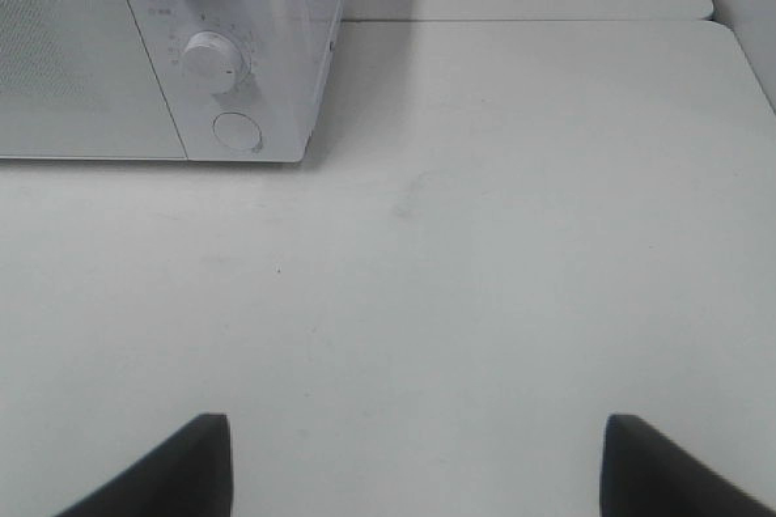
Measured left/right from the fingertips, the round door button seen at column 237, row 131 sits 128 mm to the left.
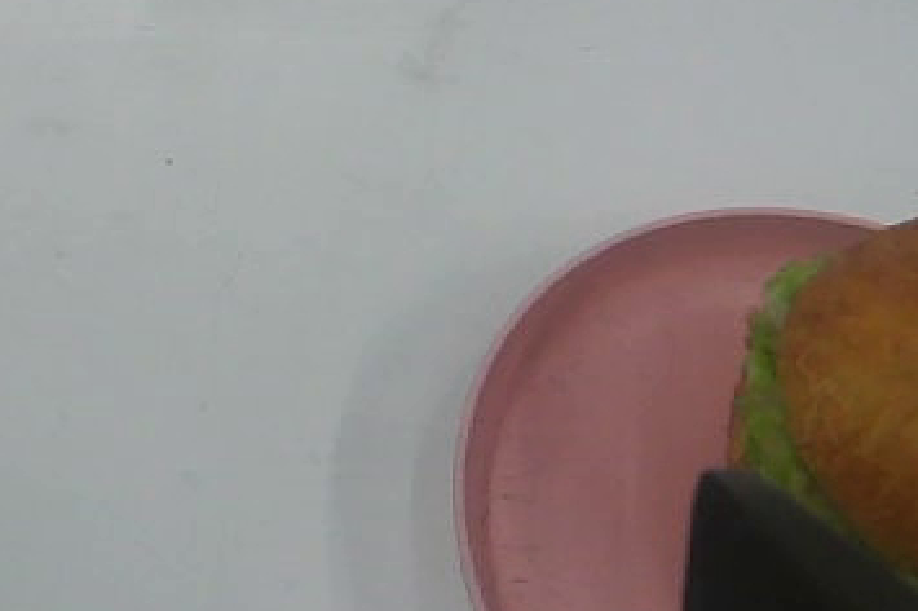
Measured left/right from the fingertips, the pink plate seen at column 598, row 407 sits 87 mm to the right.
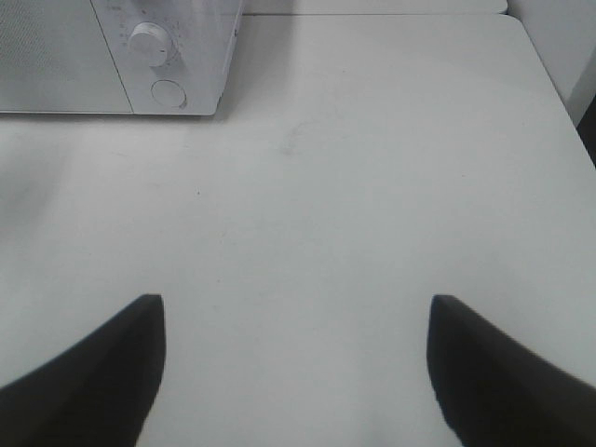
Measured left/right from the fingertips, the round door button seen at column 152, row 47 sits 128 mm to the left.
